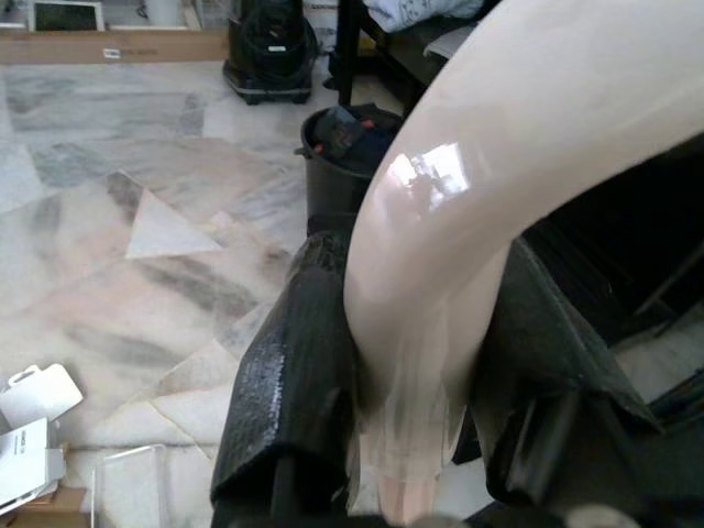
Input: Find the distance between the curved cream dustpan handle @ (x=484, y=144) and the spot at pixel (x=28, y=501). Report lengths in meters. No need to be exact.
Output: That's roughly 0.82 meters.
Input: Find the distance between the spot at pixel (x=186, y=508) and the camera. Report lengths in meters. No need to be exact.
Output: Roughly 0.69 meters from the viewpoint.
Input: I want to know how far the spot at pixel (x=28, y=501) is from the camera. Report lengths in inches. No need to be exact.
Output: It's 25 inches away.
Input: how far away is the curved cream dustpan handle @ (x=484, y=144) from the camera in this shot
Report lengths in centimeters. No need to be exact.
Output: It's about 8 centimeters away.
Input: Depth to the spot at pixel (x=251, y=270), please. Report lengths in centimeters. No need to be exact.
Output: The spot at pixel (x=251, y=270) sits about 104 centimeters away.
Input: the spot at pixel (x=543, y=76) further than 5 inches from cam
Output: no
